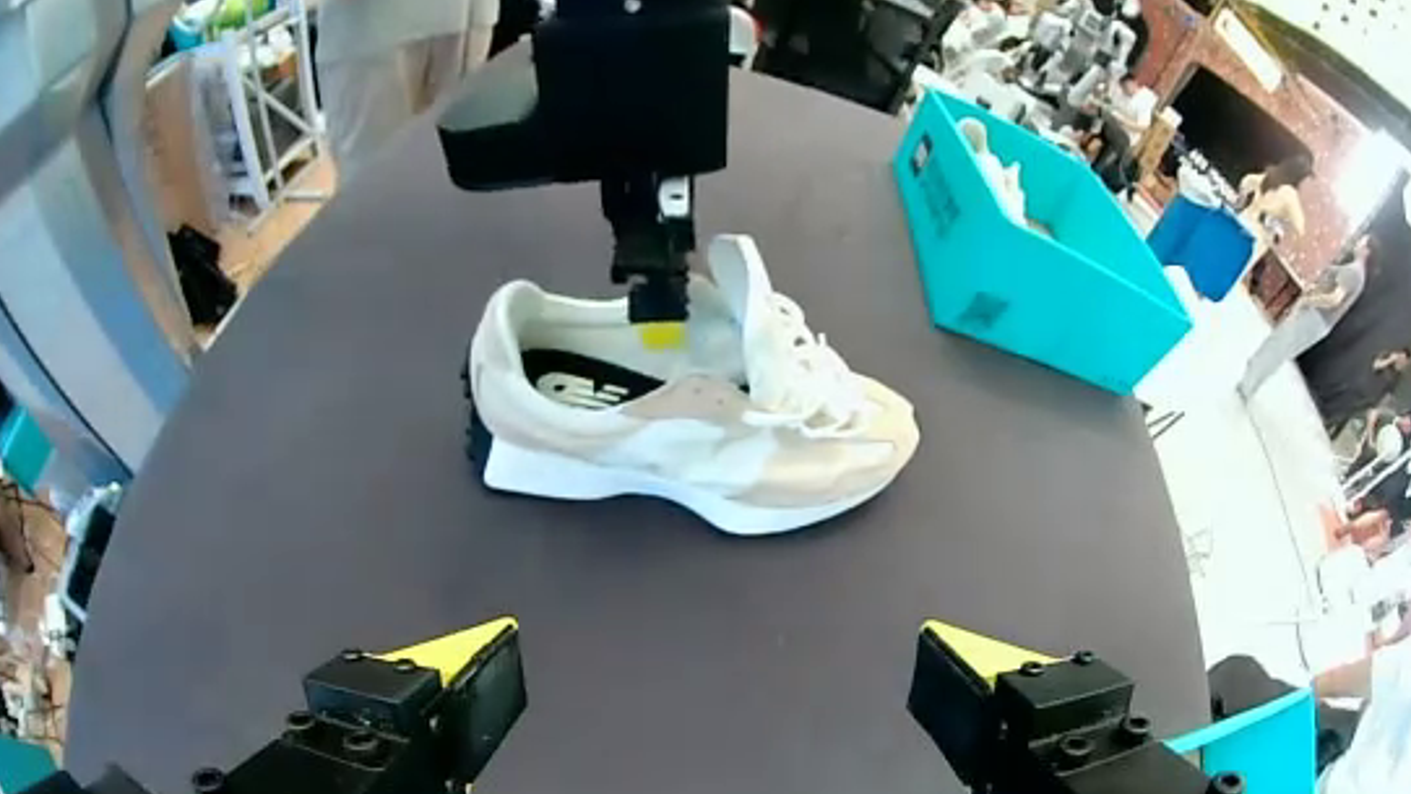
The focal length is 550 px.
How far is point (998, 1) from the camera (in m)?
3.55
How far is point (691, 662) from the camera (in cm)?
29.2
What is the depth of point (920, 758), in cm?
28.2
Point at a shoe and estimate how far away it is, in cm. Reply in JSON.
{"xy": [745, 423], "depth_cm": 28.2}
